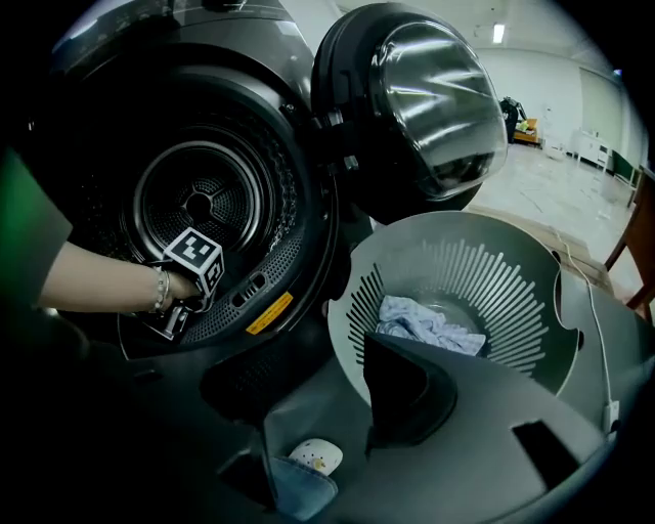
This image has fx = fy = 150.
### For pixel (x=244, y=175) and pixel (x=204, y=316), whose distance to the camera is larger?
Pixel (x=244, y=175).

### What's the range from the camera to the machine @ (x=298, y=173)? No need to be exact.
22 cm.

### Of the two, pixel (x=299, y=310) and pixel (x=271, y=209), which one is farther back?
Pixel (x=271, y=209).

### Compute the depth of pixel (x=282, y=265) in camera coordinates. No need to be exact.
27 cm.

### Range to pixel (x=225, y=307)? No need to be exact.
24 cm.

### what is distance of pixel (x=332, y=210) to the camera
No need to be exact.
27 cm.

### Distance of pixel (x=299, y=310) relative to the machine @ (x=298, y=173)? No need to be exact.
24 cm.

